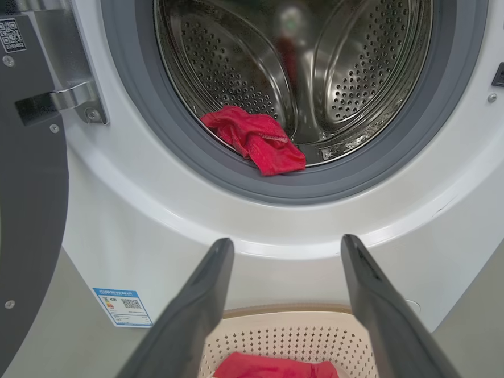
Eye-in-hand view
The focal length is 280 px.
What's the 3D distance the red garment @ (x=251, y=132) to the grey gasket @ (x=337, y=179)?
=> roughly 12.8 cm
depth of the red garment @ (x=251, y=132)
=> 35.6 cm or so.
